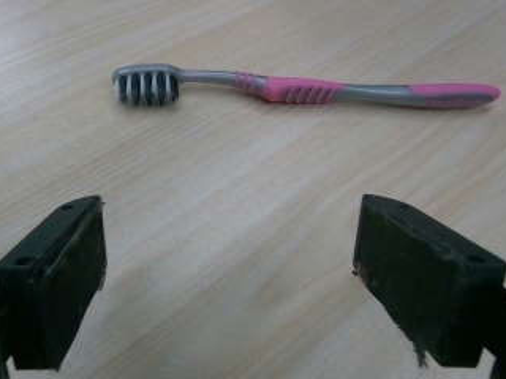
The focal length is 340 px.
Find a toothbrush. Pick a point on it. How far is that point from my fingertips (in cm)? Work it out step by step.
Where the fingertips would meet: at (233, 212), depth ≈ 11.4 cm
Toothbrush: at (146, 82), depth ≈ 15.6 cm
Ahead = object depth − fingertip depth = 15.6 − 11.4 = 4.2 cm
Right of the fingertips ≈ -3.6 cm
Down from the fingertips ≈ -5.6 cm
Straight-line distance = √(ahead² + right² + down²) = √(4.2² + (-3.6)² + (-5.6)²) = 7.9 cm
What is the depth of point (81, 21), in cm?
18.4
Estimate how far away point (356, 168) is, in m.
0.150
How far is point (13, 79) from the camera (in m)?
0.162
